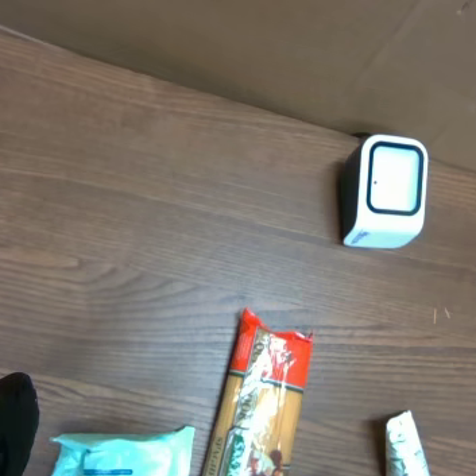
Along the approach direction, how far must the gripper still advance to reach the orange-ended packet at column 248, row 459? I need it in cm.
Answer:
22.1 cm
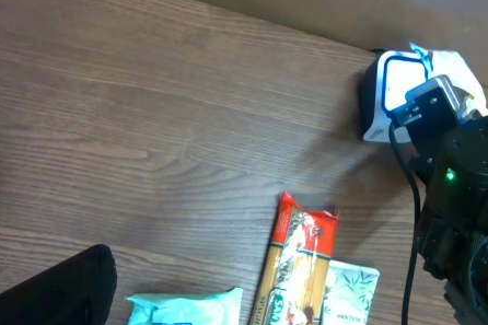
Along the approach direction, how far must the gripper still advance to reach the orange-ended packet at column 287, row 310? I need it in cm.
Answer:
22.4 cm
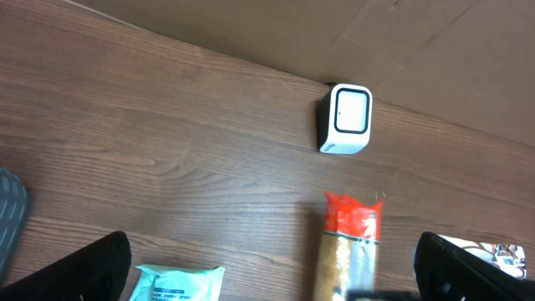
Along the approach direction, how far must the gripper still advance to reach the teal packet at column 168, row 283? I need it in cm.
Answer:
20.4 cm
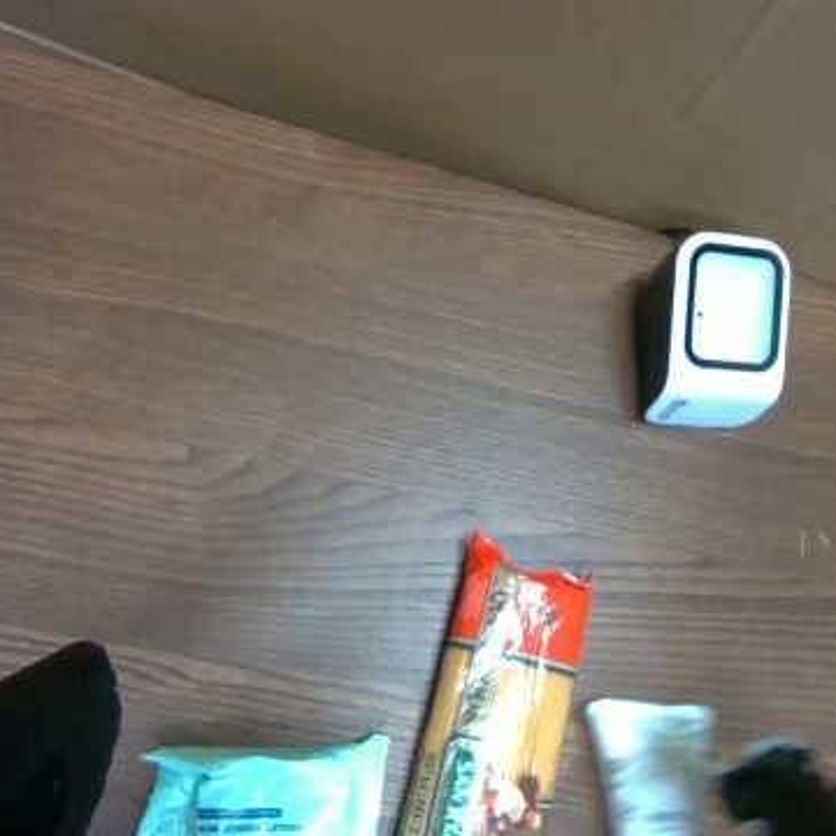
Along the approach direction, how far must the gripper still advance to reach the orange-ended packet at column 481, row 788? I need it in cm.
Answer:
22.2 cm
